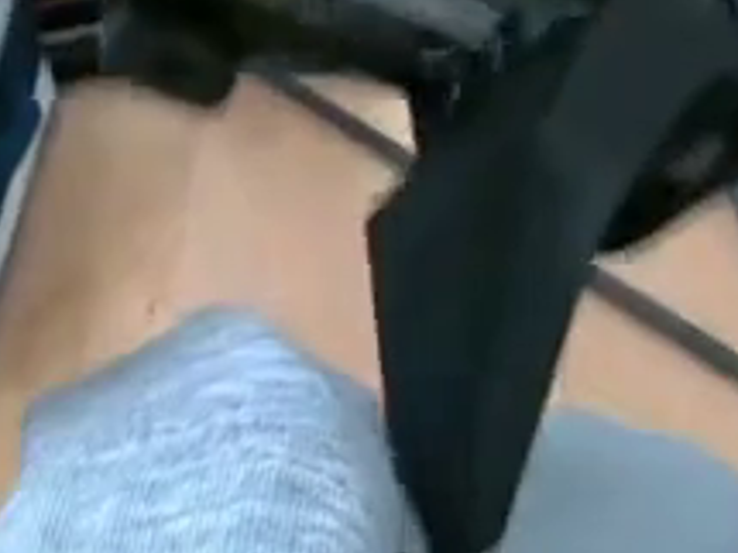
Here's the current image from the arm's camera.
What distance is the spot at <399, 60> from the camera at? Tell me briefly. The camera sees the spot at <399, 60> at a depth of 18 centimetres.
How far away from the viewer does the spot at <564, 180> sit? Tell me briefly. The spot at <564, 180> lies at roughly 14 centimetres from the camera.
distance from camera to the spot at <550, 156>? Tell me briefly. Along the camera's viewing axis, the spot at <550, 156> is 14 centimetres out.
